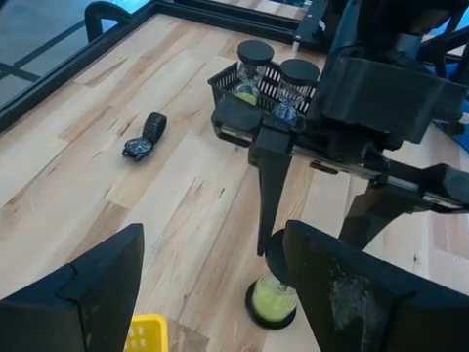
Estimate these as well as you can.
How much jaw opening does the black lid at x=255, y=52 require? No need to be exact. 4 centimeters
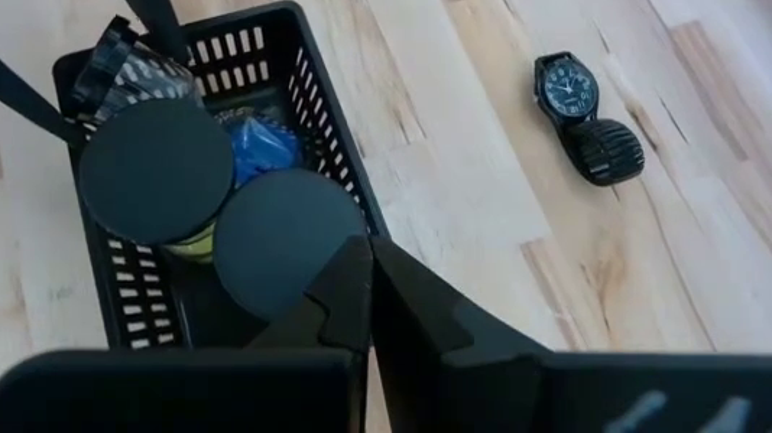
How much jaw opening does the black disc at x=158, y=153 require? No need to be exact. 5 centimeters
